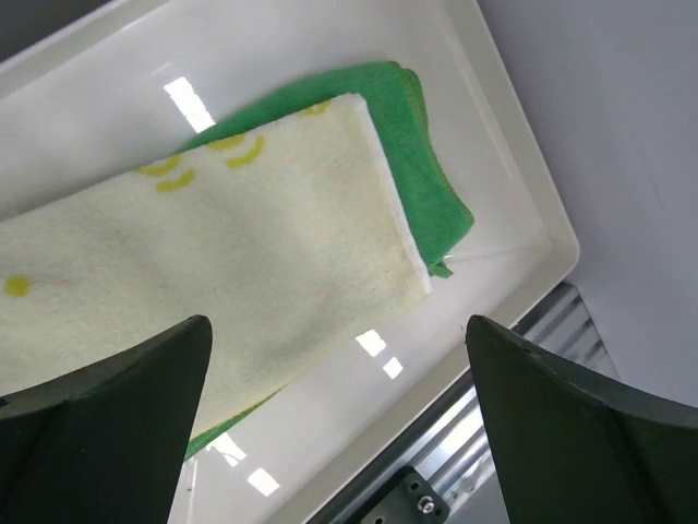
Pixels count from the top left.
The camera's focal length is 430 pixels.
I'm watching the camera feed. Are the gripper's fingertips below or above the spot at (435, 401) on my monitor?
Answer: above
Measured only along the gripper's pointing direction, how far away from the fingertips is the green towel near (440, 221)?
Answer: around 12.1 centimeters
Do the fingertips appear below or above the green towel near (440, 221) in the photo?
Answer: below
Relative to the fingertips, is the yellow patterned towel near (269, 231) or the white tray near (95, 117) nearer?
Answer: the yellow patterned towel
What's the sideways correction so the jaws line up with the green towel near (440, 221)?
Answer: 6.3 centimeters right
